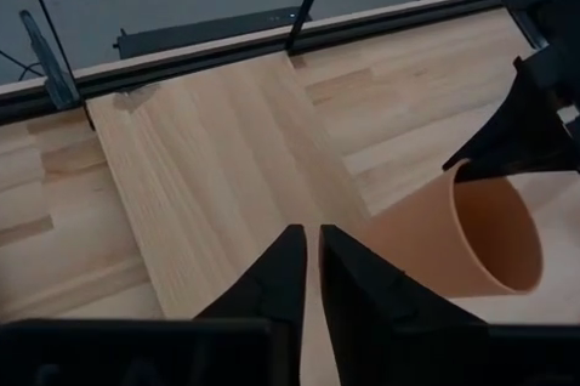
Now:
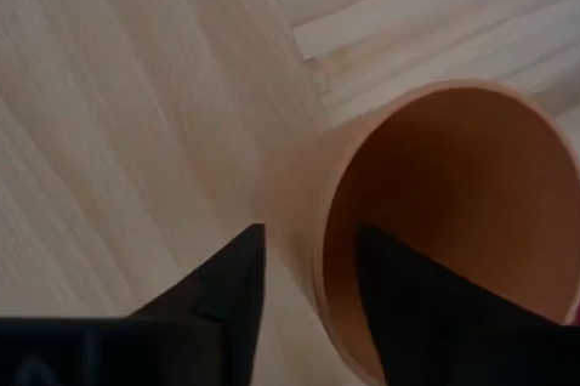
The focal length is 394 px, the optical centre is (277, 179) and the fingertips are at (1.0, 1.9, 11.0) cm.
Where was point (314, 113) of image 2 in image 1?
[358, 206]
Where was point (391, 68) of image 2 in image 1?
[400, 183]
